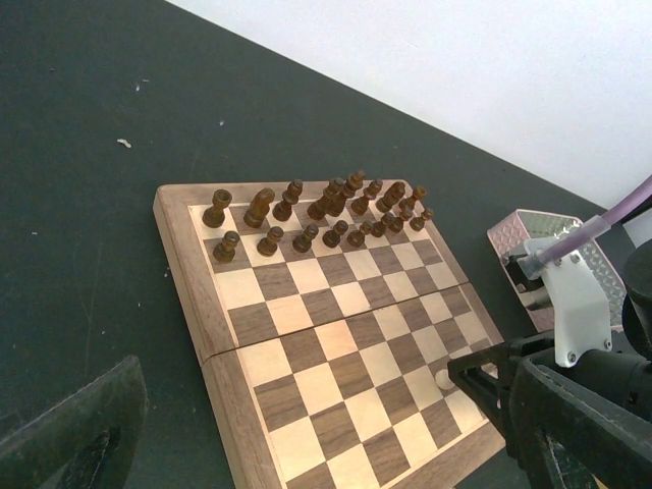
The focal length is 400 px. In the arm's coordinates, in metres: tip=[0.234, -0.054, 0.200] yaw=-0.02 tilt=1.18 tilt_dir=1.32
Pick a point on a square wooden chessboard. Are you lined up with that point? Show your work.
Square wooden chessboard: pixel (322, 343)
Where the gripper would land if lowered vertically: (174, 487)
Gap right in the picture ≈ 0.081 m
Gap up in the picture ≈ 0.098 m
Picture right, in the arm's axes = (cos(yaw), sin(yaw)) = (cos(-0.02), sin(-0.02)) = (1.000, -0.020)
Picture up, in the arm's axes = (-sin(yaw), cos(yaw)) = (0.020, 1.000)
Move = gap right · picture right + gap up · picture up = 0.081 · (1.000, -0.020) + 0.098 · (0.020, 1.000) = (0.083, 0.096) m
Target = tip + move = (0.234, -0.054) + (0.083, 0.096) = (0.317, 0.042) m
Distance to move = √(0.083² + 0.096²) = 0.127 m
Lined up (within 0.02 m)? 0.127 ≥ 0.02, so no
